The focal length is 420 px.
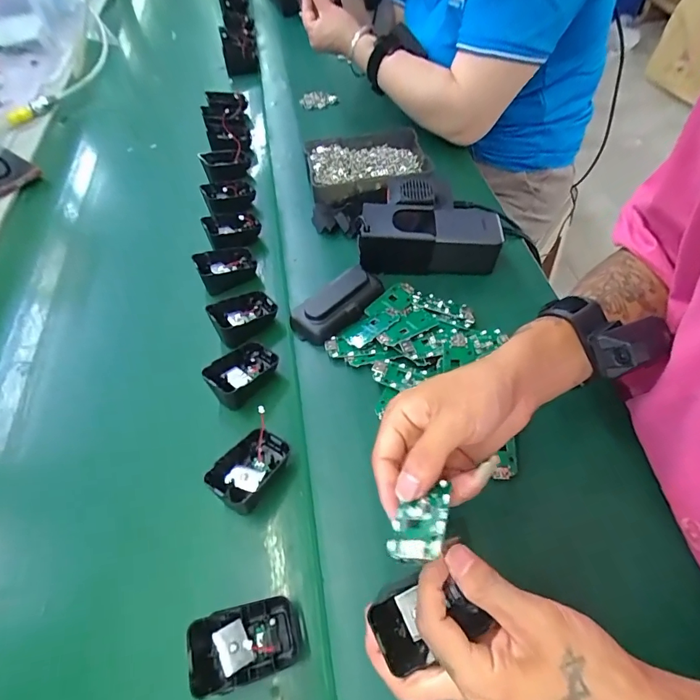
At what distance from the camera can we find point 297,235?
559 mm

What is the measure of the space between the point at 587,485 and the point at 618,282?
0.555ft

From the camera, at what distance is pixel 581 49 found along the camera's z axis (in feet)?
2.09

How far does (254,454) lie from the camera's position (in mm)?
378

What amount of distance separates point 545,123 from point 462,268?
1.275 feet

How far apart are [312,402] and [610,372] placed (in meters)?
0.26

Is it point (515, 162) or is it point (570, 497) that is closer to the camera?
point (570, 497)

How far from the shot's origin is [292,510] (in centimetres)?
36.0

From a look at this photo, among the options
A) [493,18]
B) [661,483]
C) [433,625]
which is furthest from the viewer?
[493,18]

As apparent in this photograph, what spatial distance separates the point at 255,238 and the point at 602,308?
0.41 metres

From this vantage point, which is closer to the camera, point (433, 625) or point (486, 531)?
point (433, 625)

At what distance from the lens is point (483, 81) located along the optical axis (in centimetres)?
58.4

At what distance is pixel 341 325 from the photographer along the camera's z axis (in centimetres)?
44.4

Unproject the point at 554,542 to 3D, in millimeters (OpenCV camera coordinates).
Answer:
(156, 147, 322)

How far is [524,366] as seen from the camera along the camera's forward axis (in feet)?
0.98

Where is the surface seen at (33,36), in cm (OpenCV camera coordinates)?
(-75.1, -74.2, 100.3)

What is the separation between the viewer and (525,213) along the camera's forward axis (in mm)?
767

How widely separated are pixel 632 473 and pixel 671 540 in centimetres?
5.1

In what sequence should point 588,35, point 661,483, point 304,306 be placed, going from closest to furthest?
point 661,483
point 304,306
point 588,35

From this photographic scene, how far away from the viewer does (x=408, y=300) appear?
0.47 metres

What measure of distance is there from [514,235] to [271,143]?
16.38 inches

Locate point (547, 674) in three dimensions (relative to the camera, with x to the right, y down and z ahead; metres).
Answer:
(0.101, 0.166, 0.217)

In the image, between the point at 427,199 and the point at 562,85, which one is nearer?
the point at 427,199
